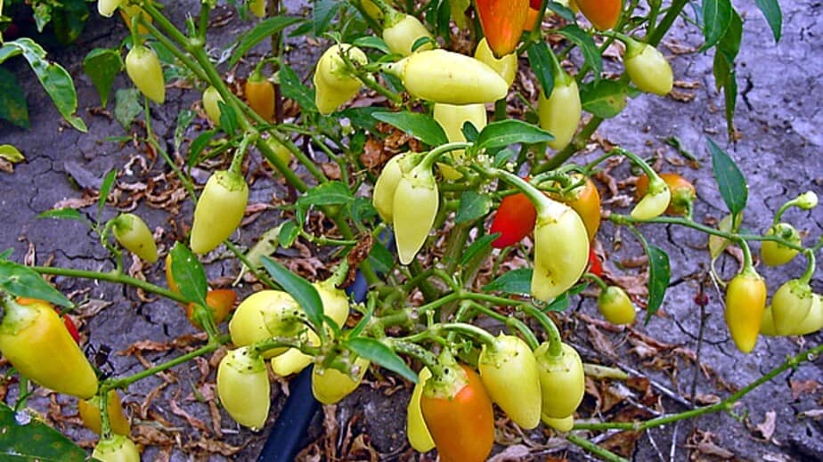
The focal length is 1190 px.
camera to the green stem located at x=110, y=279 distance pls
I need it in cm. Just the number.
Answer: 56.3
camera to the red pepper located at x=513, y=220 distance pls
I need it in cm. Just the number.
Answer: 52.4
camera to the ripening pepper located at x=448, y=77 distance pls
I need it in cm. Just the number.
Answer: 44.8
